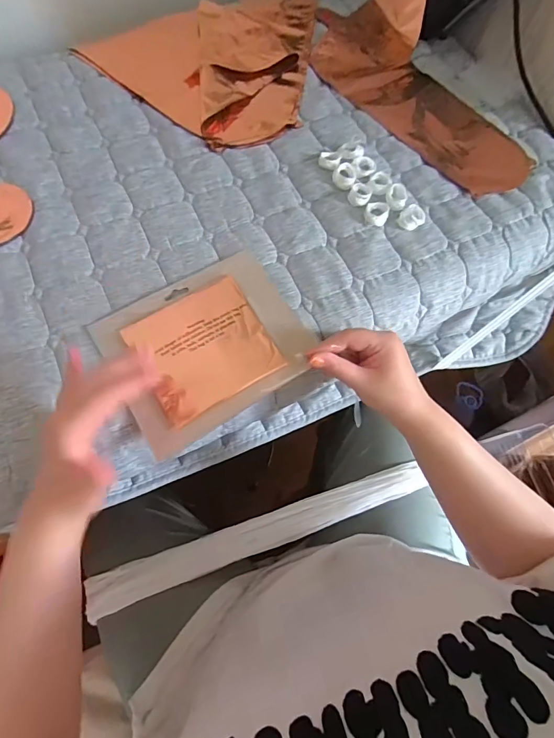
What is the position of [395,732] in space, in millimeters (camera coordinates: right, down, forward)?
(65, 198, 219)

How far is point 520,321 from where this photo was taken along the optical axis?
655 millimetres

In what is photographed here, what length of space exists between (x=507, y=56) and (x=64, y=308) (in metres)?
0.663

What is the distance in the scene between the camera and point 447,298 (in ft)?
1.564

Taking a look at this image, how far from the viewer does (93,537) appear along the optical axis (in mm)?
595

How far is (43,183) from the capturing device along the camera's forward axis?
0.490 m

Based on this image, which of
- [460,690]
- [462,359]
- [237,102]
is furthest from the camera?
[462,359]

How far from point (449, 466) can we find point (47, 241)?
503 millimetres

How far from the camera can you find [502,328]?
66.0 cm

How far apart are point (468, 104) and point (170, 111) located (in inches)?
16.48

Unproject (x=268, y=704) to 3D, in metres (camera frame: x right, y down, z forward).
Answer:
(-0.005, 0.226, 0.271)

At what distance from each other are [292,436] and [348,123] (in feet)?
2.548

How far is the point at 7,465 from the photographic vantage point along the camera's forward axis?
36.9 cm

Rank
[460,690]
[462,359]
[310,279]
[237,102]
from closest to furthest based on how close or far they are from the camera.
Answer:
1. [460,690]
2. [310,279]
3. [237,102]
4. [462,359]

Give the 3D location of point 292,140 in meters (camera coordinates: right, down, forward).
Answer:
(0.020, -0.298, 0.523)

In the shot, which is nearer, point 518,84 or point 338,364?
point 338,364

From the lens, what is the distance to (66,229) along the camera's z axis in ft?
1.542

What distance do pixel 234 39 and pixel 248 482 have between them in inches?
35.60

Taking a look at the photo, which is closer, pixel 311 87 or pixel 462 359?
pixel 311 87

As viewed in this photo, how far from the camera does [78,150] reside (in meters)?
0.513

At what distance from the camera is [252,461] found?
1.067m

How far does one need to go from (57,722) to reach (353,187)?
0.587m
